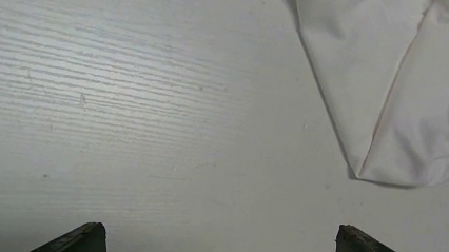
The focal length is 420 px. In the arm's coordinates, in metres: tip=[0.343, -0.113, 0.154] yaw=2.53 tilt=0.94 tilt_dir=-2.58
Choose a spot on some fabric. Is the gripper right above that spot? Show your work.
Fabric: pixel (442, 33)
Spot straight below the gripper: (127, 203)
Error right in the picture ≈ 0.272 m
Error up in the picture ≈ 0.144 m
Picture right, in the arm's axes = (cos(yaw), sin(yaw)) = (cos(2.53), sin(2.53)) = (-0.819, 0.574)
Picture up, in the arm's axes = (-sin(yaw), cos(yaw)) = (-0.574, -0.819)
Move = error right · picture right + error up · picture up = 0.272 · (-0.819, 0.574) + 0.144 · (-0.574, -0.819) = (-0.305, 0.038) m
Target = tip + move = (0.343, -0.113) + (-0.305, 0.038) = (0.038, -0.075) m
Length of the move = √((-0.305)² + 0.038²) = 0.307 m
Lined up (within 0.02 m)? 0.307 ≥ 0.02, so no
